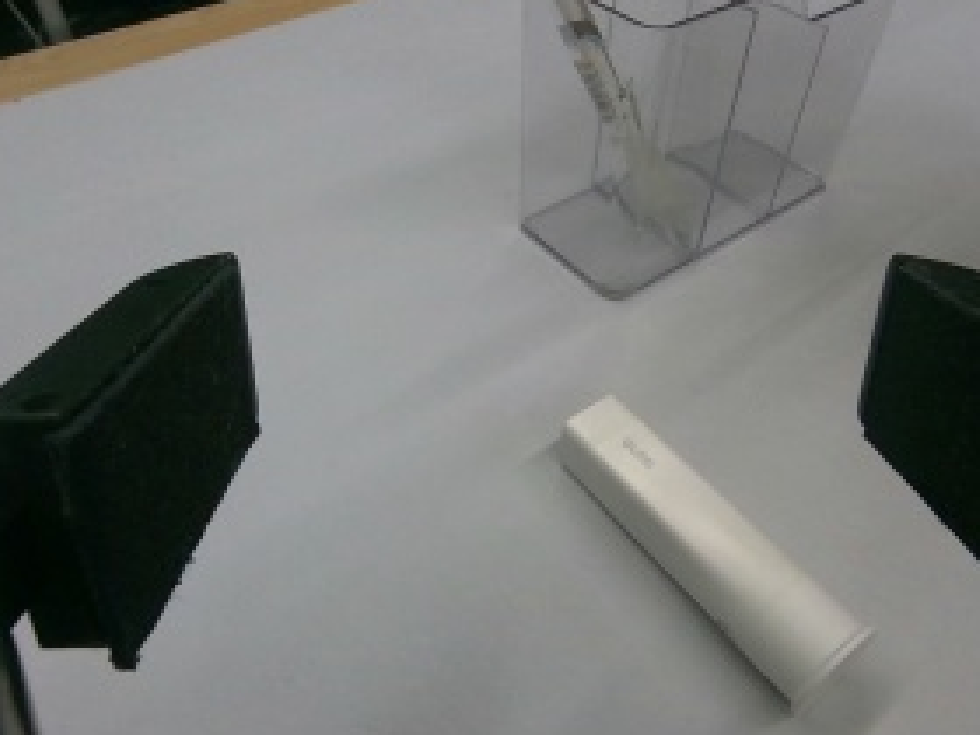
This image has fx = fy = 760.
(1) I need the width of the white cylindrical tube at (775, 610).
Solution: Just about 2.2 centimetres.
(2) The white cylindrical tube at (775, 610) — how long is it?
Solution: Around 8.6 centimetres, longest side.
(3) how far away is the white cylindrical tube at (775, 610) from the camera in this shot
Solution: I'd say 17.4 centimetres.
